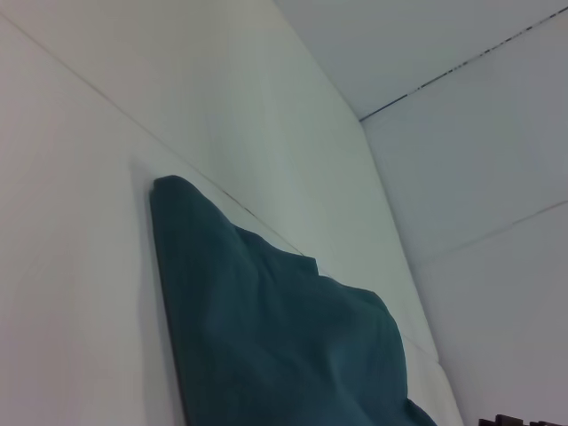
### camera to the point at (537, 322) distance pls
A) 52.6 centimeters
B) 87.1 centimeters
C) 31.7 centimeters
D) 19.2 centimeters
B)

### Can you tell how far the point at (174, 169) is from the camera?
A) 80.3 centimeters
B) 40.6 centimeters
B)

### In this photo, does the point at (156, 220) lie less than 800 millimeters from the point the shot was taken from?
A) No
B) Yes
B)

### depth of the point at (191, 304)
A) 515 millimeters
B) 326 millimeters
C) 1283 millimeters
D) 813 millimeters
B)

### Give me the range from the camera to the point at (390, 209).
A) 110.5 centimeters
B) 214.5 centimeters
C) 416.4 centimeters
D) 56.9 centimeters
A)

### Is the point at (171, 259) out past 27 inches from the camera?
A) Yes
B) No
B)

